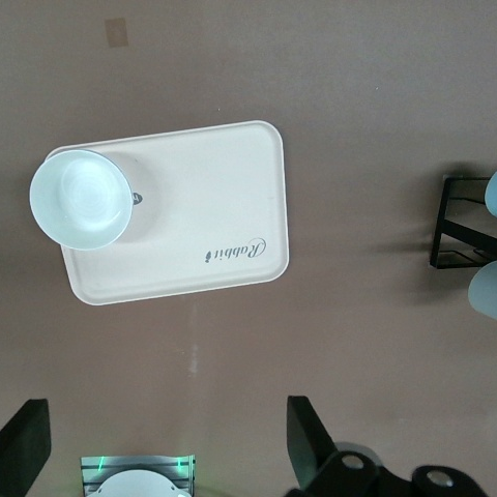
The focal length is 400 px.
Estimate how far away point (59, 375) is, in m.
0.61
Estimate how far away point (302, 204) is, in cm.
54.7
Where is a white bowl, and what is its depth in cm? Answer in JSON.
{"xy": [81, 196], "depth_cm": 50.8}
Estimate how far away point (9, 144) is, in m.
0.50
